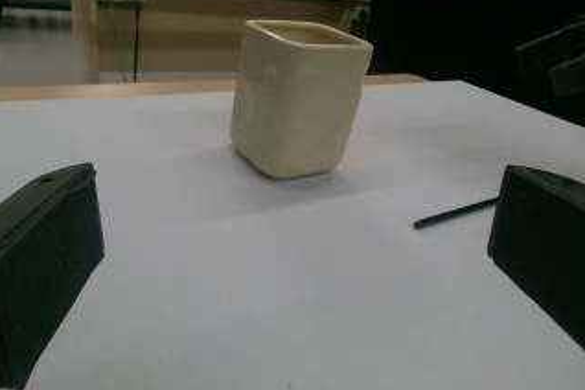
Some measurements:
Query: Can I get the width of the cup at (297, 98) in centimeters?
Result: 9.8 cm
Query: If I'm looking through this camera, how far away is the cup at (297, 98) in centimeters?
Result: 27.8 cm
